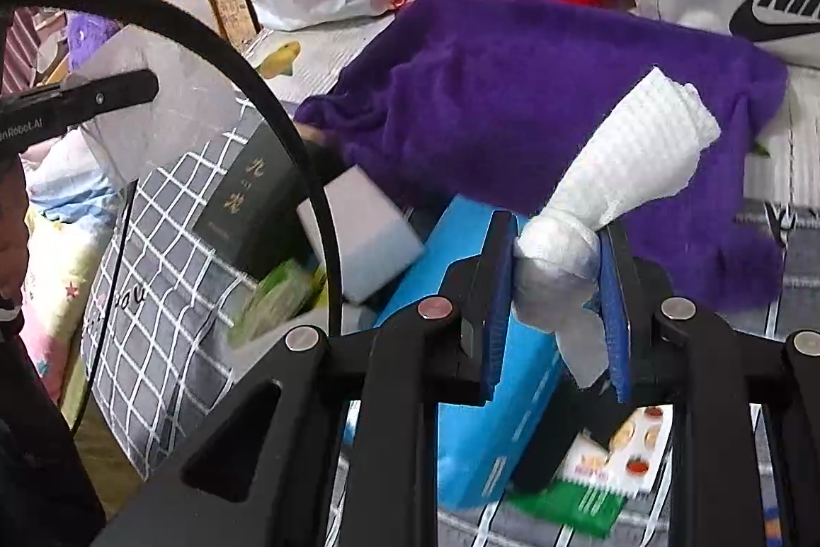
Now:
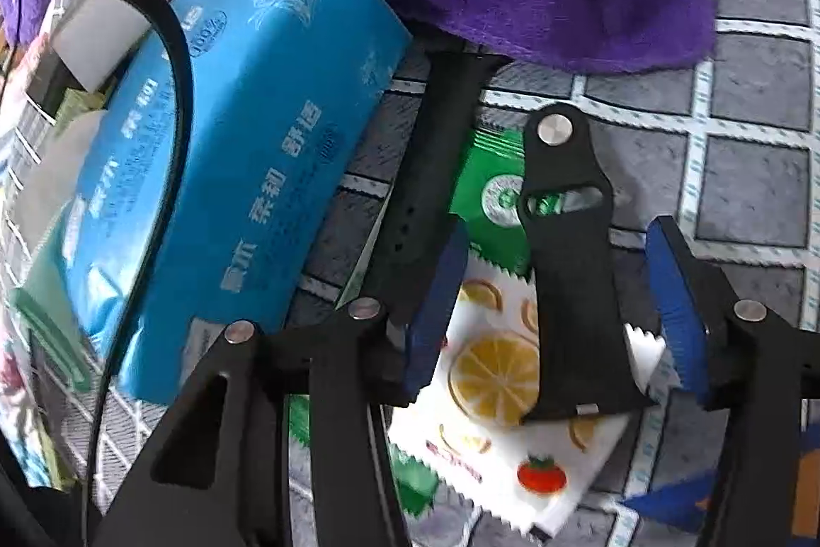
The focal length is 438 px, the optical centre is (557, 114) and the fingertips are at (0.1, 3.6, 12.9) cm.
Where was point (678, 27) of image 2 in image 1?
[764, 284]
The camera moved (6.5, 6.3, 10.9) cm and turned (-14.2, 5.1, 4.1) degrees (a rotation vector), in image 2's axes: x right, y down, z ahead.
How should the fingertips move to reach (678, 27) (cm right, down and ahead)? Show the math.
Match in image 1: (764, 284)
Lens distortion: too large to triangulate
Depth: about 14.4 cm
Right of the camera: about 4.2 cm
Down from the camera: about -2.9 cm
Offset = (right, down, depth) - fingertips = (4.2, -2.9, 14.4) - (0.1, 3.6, 12.9) = (4.1, -6.5, 1.5) cm
Between the fingers? no
